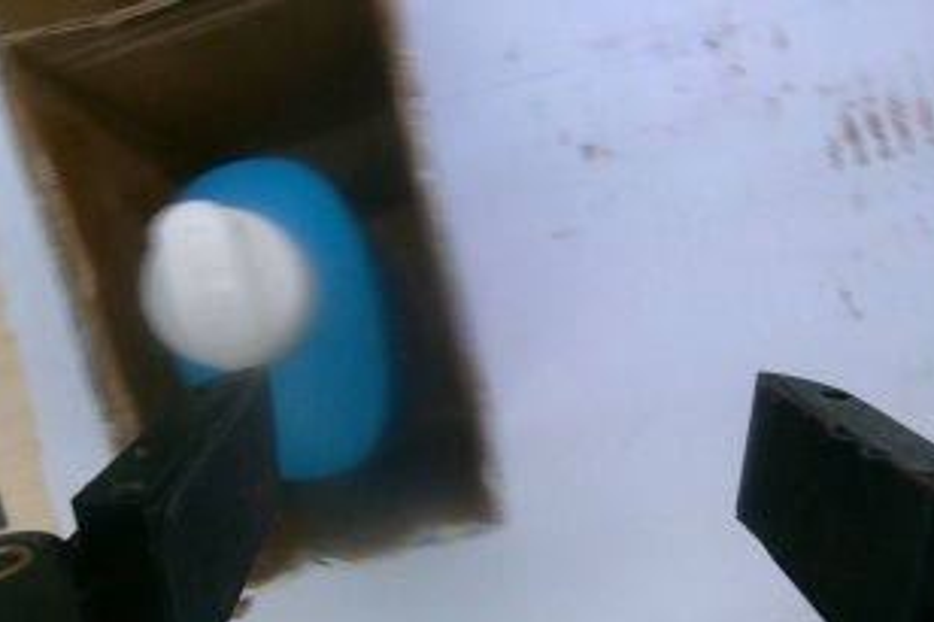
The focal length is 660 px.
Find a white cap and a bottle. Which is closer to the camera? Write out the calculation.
White cap: pixel (222, 283), depth ≈ 12.8 cm
Bottle: pixel (332, 356), depth ≈ 15.4 cm
Compare the depths: 12.8 < 15.4
Closer: white cap
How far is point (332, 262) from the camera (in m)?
0.156
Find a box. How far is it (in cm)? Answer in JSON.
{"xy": [95, 168], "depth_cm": 18.7}
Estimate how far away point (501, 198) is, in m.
0.320
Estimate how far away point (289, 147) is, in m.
0.321
